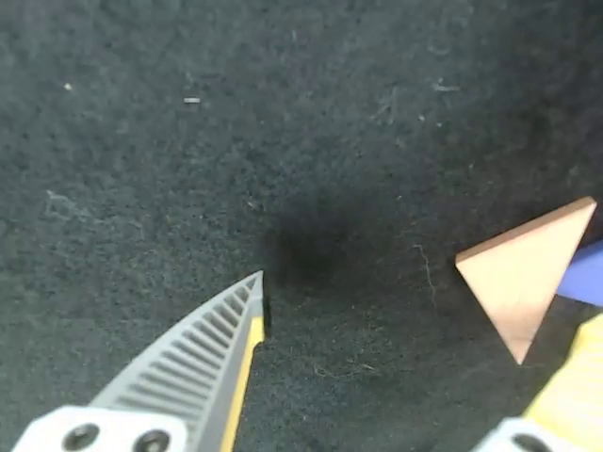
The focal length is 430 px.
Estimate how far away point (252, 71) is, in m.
0.092
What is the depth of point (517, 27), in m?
0.086
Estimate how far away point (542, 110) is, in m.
0.096
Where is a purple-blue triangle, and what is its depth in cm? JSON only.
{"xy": [580, 284], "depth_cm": 11.9}
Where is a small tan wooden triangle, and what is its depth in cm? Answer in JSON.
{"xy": [513, 272], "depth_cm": 11.7}
